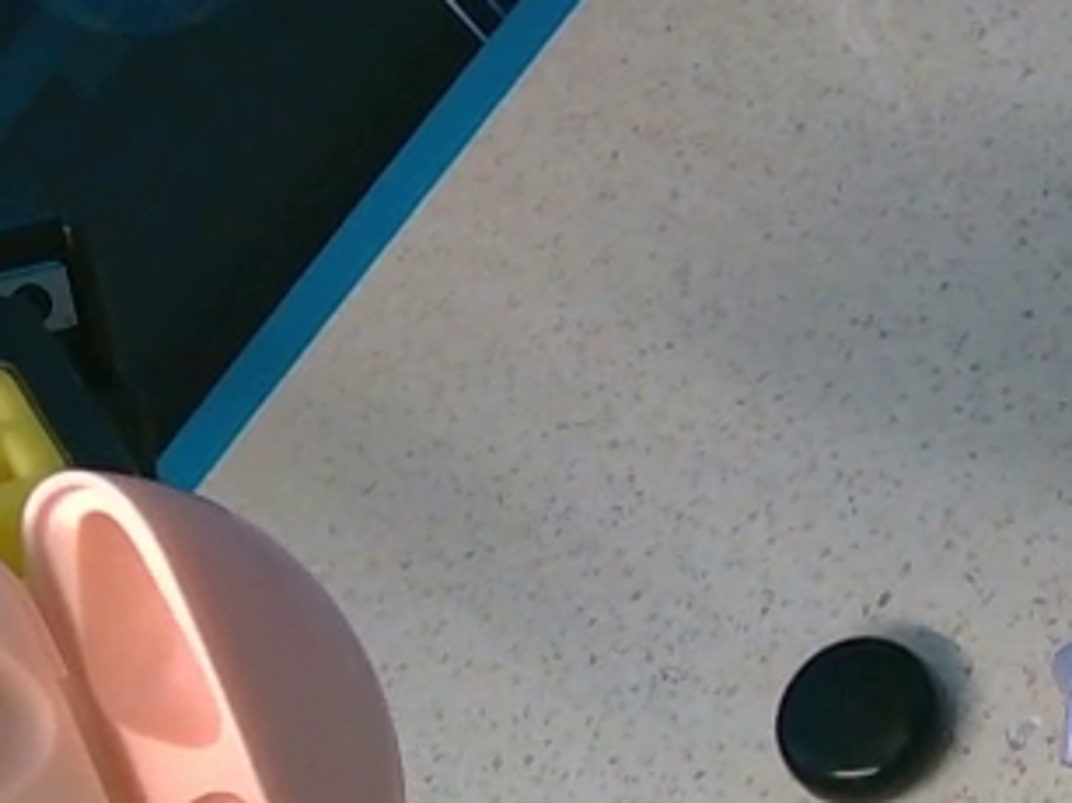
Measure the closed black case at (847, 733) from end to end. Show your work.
Real span ≈ 4.7 cm
Edge pixels: (799, 782), (920, 661)
Apparent span = √((920 − 799)² + (782 − 661)²) = 171 px
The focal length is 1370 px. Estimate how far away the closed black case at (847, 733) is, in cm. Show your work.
Distance from the camera = focal length × real span ÷ apparent span = 1370 × 4.7 ÷ 171 = 37.7 cm
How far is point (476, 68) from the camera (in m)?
0.796
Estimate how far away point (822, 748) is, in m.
0.380
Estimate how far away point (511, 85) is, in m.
0.756
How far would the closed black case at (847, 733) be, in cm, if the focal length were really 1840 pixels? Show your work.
Distance from the camera = focal length × real span ÷ apparent span = 1840 × 4.7 ÷ 171 = 50.6 cm
